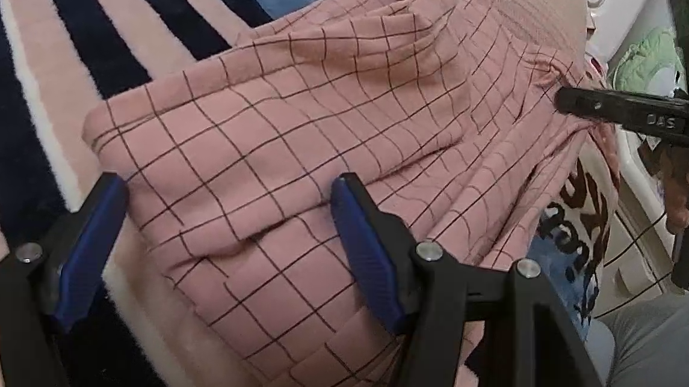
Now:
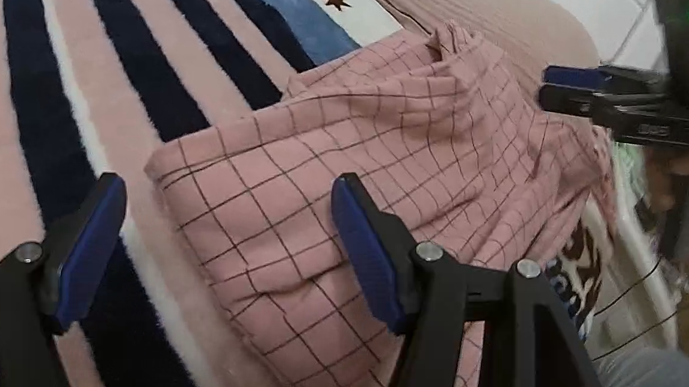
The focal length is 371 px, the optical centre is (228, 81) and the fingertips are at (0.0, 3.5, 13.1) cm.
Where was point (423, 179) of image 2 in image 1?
[385, 126]
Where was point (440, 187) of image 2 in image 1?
[405, 133]
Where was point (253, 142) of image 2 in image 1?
[183, 97]
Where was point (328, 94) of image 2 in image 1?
[266, 41]
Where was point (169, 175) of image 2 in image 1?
[100, 138]
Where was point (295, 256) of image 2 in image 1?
[230, 216]
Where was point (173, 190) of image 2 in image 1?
[105, 153]
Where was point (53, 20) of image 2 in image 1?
[7, 10]
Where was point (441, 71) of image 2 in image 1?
[400, 10]
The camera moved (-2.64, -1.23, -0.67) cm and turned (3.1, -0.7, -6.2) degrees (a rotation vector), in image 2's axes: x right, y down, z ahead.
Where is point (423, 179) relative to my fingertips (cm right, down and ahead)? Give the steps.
In image 1: (385, 126)
Lens distortion: too large to triangulate
Estimated depth ≈ 15.1 cm
Right of the camera ≈ 9.1 cm
Down from the camera ≈ 4.6 cm
Offset = (right, down, depth) - fingertips = (9.1, 4.6, 15.1) - (0.0, 3.5, 13.1) = (9.1, 1.1, 2.0) cm
If I closed now, would that point be between the fingertips? no
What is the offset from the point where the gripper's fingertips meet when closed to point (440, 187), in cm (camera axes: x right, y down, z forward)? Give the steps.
In image 1: (405, 133)
Lens distortion: too large to triangulate
Estimated depth ≈ 15.2 cm
Right of the camera ≈ 10.2 cm
Down from the camera ≈ 5.1 cm
Offset = (right, down, depth) - fingertips = (10.2, 5.1, 15.2) - (0.0, 3.5, 13.1) = (10.2, 1.6, 2.1) cm
If I closed now, would that point be between the fingertips? no
